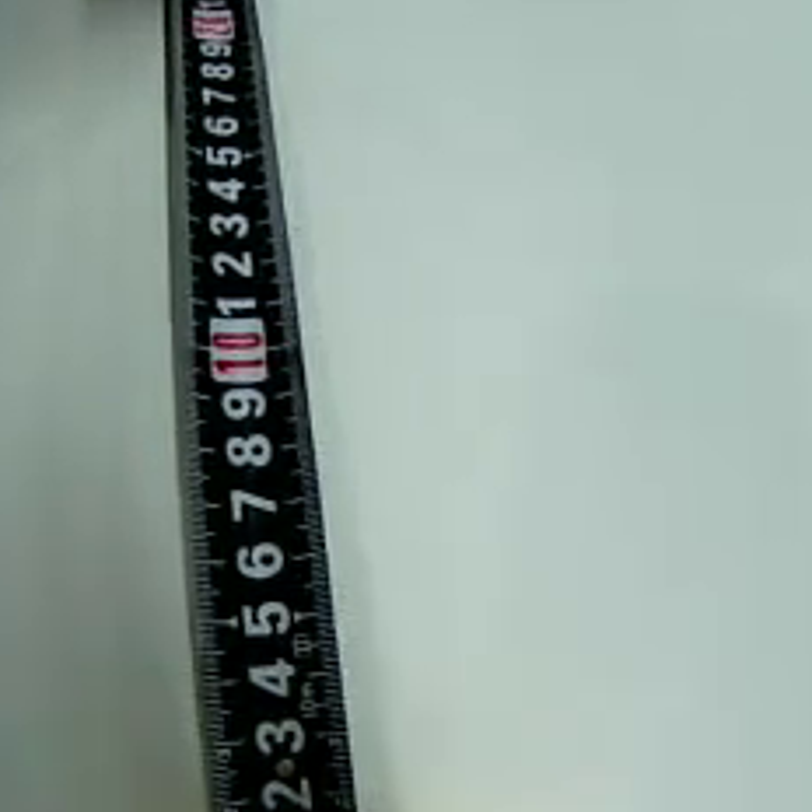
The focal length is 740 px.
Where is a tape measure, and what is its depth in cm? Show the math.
Pixel: (264, 610)
Endpoints: (184, 448), (309, 433)
Size in the image = √((309 - 184)² + (448 - 433)²) = 126 px
Actual size ≈ 2.1 cm
Depth = focal length × actual size / size in the image = 740 × 2.1 / 126 = 12.3 cm
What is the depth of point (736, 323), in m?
0.147
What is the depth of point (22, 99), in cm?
16.9
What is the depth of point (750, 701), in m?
0.128
